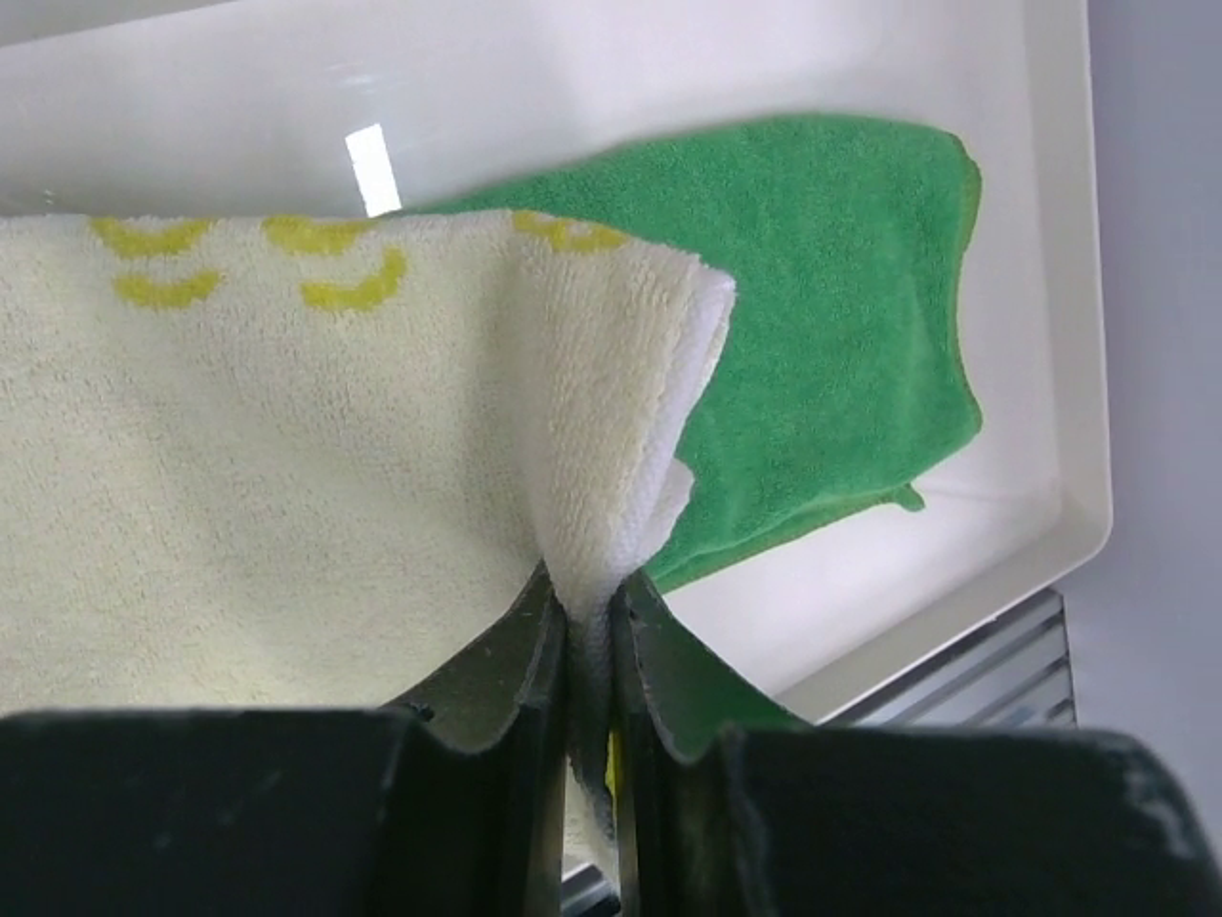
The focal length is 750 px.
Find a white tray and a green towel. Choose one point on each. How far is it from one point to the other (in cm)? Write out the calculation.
White tray: at (218, 109), depth: about 18.6 cm
Green towel: at (837, 218), depth: about 25.0 cm
Difference across the image: about 17.5 cm
Depth difference = 25.0 - 18.6 = 6.4 cm
Straight-line distance = sqrt(difference across the image^2 + depth difference^2) = sqrt(17.5^2 + 6.4^2) = 18.6 cm
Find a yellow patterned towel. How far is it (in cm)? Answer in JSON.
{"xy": [302, 444], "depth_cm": 15.9}
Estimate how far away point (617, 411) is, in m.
0.123
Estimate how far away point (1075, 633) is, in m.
0.417
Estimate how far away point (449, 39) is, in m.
0.208
